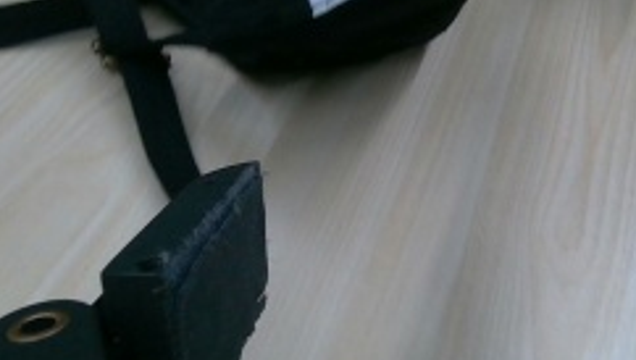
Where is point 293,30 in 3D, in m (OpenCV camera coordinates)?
(-0.008, -0.051, 0.197)

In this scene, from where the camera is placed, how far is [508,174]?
21.0cm

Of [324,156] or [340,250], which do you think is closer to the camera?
[340,250]

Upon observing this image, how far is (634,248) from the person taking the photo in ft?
0.619

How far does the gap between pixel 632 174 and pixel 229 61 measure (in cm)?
17.2

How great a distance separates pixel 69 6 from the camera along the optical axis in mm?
271

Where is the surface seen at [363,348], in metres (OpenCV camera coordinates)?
(0.015, 0.052, 0.177)

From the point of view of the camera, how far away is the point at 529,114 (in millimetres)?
227

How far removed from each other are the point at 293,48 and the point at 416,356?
12.0 centimetres

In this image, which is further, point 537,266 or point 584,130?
point 584,130

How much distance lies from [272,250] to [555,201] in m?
0.104

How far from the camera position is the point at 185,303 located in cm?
7.3

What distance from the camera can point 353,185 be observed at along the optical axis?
212 millimetres

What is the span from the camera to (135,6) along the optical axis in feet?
0.829

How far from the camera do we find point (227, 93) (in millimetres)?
242

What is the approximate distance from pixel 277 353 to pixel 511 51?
6.50 inches

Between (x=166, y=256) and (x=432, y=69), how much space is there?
192 mm

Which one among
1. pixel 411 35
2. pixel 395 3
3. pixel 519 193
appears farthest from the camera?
pixel 411 35

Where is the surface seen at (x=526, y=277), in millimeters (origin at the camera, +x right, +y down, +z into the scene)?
(71, 33, 186)

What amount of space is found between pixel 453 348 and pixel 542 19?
0.169 metres

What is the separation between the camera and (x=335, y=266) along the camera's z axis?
0.193 metres

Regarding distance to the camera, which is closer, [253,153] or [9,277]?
[9,277]

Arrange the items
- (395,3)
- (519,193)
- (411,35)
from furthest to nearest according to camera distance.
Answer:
(411,35)
(519,193)
(395,3)
